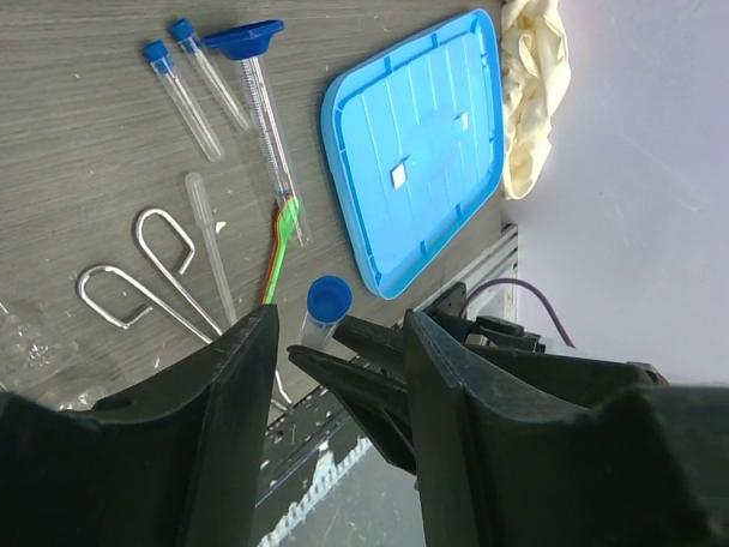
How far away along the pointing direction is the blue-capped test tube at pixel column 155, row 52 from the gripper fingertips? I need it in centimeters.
19.5 cm
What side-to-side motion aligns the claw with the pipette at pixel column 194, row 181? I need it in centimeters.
left 10.1 cm
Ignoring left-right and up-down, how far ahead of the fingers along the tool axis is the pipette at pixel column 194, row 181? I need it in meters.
0.162 m
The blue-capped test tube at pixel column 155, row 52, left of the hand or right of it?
left
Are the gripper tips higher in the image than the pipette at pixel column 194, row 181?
no
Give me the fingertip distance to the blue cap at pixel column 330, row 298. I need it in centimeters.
1.5 cm
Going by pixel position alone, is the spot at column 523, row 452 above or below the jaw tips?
below
